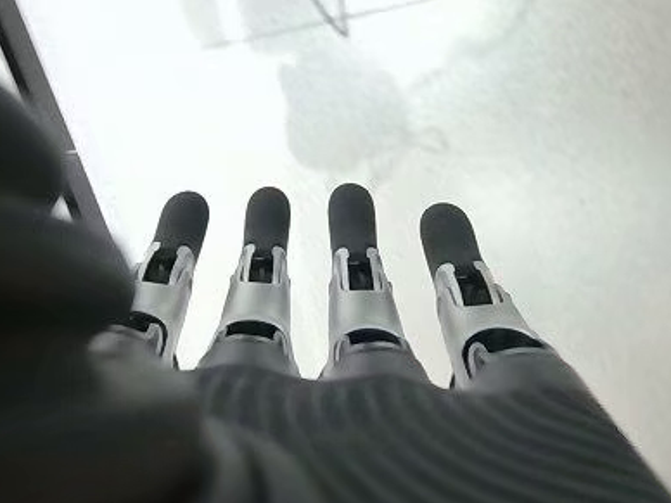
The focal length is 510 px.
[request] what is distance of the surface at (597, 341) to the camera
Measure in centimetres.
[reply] about 72 cm
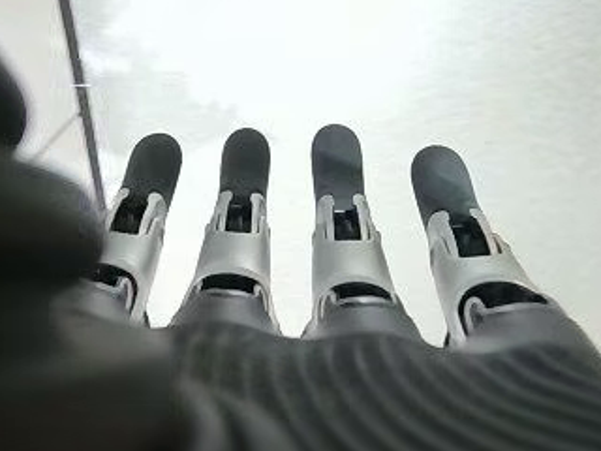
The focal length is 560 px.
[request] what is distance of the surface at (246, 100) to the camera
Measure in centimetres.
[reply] about 58 cm
